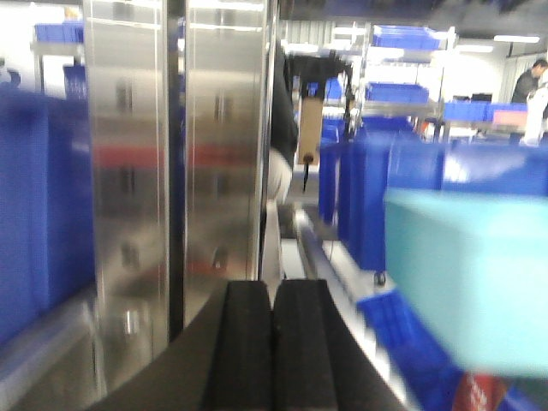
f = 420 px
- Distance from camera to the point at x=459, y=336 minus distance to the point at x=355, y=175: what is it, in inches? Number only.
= -8
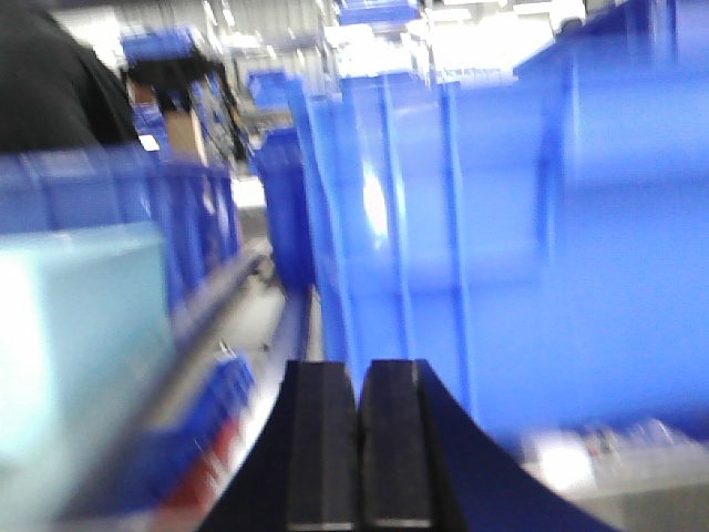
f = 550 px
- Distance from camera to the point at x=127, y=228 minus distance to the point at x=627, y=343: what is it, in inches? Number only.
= 9
